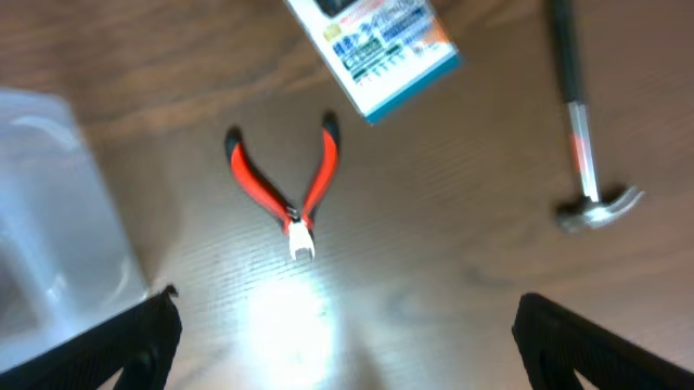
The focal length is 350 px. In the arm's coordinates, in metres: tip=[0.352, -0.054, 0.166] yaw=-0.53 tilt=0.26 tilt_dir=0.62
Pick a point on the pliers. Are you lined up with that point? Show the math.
Pliers: pixel (295, 218)
Spot straight below the gripper: (319, 195)
Gap right in the image ≈ -0.019 m
Gap up in the image ≈ -0.018 m
Image right, in the arm's axes = (cos(yaw), sin(yaw)) = (cos(-0.53), sin(-0.53)) = (0.863, -0.506)
Image up, in the arm's axes = (-sin(yaw), cos(yaw)) = (0.506, 0.863)
Move = gap right × image right + gap up × image up = -0.019 × (0.863, -0.506) + (-0.018) × (0.506, 0.863) = (-0.026, -0.006) m
Target = tip + move = (0.352, -0.054) + (-0.026, -0.006) = (0.326, -0.060) m
Length of the move = √((-0.026)² + (-0.006)²) = 0.027 m
Lined up (within 0.02 m)? 0.027 ≥ 0.02, so no
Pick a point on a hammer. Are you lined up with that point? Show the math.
Hammer: pixel (591, 212)
Spot straight below the gripper: (319, 195)
Gap right in the image ≈ 0.220 m
Gap up in the image ≈ -0.016 m
Image right, in the arm's axes = (cos(yaw), sin(yaw)) = (cos(-0.53), sin(-0.53)) = (0.863, -0.506)
Image up, in the arm's axes = (-sin(yaw), cos(yaw)) = (0.506, 0.863)
Move = gap right × image right + gap up × image up = 0.220 × (0.863, -0.506) + (-0.016) × (0.506, 0.863) = (0.182, -0.125) m
Target = tip + move = (0.352, -0.054) + (0.182, -0.125) = (0.534, -0.179) m
Length of the move = √(0.182² + (-0.125)²) = 0.221 m
Lined up (within 0.02 m)? 0.221 ≥ 0.02, so no
